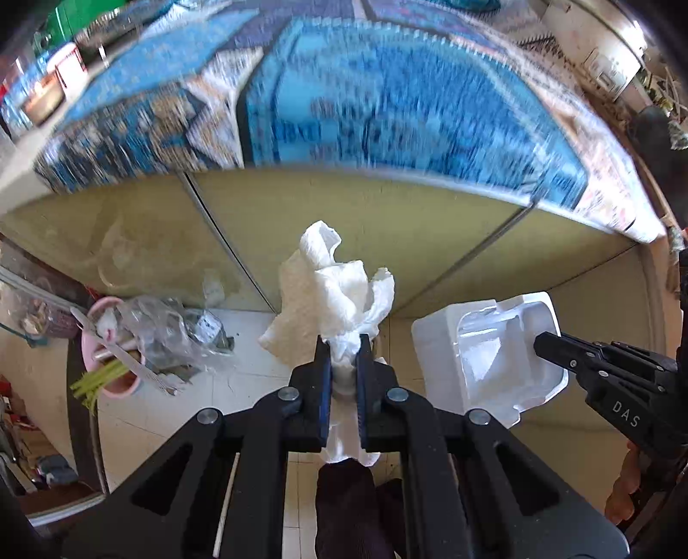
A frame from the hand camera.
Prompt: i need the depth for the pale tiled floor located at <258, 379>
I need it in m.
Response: about 0.743 metres

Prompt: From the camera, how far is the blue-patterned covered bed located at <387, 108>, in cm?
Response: about 12.3 centimetres

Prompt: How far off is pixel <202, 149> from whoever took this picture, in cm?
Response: about 13.3 centimetres

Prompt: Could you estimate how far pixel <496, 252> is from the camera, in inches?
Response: about 13.1 inches

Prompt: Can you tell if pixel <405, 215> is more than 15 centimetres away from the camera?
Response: yes

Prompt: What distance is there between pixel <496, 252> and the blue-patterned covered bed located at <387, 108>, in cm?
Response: about 29.0 centimetres

